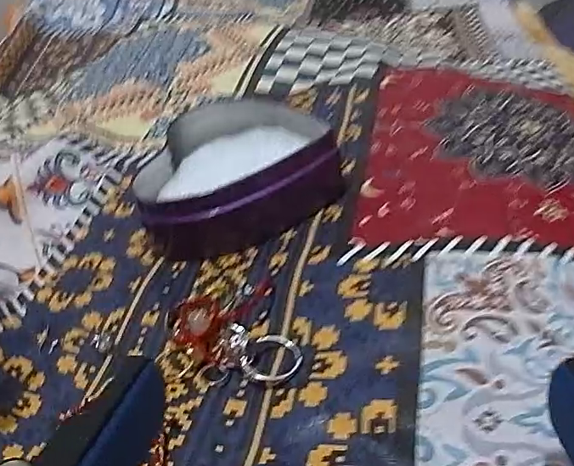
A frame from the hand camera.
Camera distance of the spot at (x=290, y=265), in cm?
It's 22.5 cm away.
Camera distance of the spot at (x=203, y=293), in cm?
It's 22.7 cm away.
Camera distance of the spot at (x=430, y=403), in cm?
It's 15.6 cm away.
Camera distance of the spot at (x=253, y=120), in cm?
It's 29.7 cm away.
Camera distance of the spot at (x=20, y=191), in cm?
It's 29.0 cm away.
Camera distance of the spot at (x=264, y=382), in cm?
It's 18.1 cm away.
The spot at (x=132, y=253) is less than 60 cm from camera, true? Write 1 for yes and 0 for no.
1
